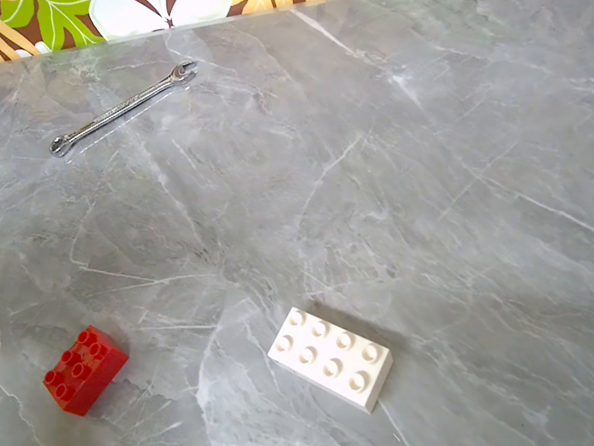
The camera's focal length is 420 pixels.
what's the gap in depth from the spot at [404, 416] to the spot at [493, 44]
It's 12.8 centimetres farther away.
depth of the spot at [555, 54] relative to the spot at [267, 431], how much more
The spot at [555, 54] is 8.5 centimetres farther back.
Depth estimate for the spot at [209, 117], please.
41.8 centimetres, roughly.
